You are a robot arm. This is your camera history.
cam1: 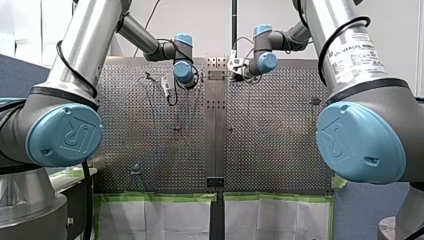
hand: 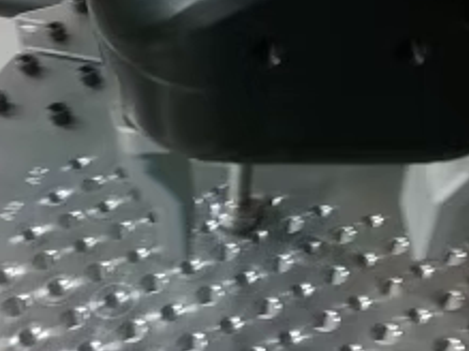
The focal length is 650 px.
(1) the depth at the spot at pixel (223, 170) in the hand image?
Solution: Close to 267 mm.
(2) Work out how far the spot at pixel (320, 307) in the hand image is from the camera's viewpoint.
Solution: Maybe 218 mm.
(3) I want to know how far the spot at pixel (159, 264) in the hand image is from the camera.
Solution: Close to 231 mm.
